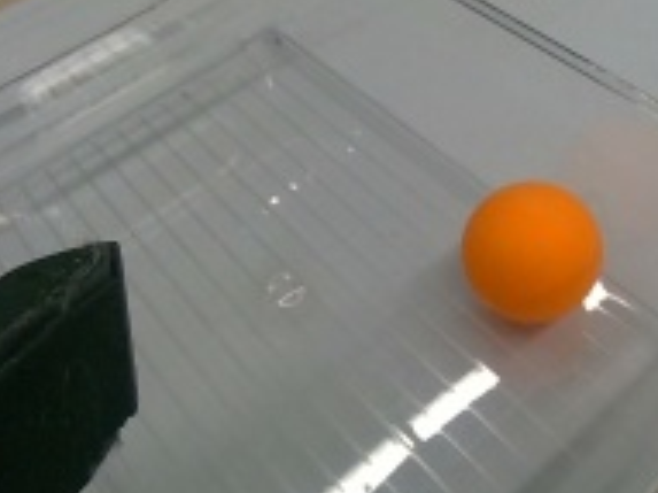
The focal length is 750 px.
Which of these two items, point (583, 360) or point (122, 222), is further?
point (122, 222)

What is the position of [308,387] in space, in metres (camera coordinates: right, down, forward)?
(-0.005, 0.043, 0.233)

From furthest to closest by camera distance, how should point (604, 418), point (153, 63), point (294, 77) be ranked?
1. point (153, 63)
2. point (294, 77)
3. point (604, 418)

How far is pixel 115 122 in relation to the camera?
32.6 centimetres

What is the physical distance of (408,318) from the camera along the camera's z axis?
24.0cm

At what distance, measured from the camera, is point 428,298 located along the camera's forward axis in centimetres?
24.3

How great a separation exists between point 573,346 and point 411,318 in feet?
0.17

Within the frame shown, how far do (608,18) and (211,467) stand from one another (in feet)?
0.79

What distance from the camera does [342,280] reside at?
0.25m

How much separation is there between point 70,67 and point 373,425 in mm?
234

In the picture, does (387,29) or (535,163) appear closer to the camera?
(535,163)

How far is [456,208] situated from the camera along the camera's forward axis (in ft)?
0.86

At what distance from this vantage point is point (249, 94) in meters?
0.32

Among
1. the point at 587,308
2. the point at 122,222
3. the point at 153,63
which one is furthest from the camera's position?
the point at 153,63

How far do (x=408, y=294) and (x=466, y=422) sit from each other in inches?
1.90

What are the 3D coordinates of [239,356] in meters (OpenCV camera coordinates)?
(-0.027, 0.035, 0.245)

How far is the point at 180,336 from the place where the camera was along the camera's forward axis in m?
0.26

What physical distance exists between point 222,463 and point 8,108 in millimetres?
206

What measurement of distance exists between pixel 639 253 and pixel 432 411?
0.286ft

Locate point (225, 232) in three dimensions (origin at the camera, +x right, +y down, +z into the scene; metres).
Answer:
(-0.036, -0.005, 0.277)

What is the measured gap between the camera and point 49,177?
0.31m

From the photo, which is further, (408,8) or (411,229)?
(408,8)

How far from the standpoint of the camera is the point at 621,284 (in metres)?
0.23
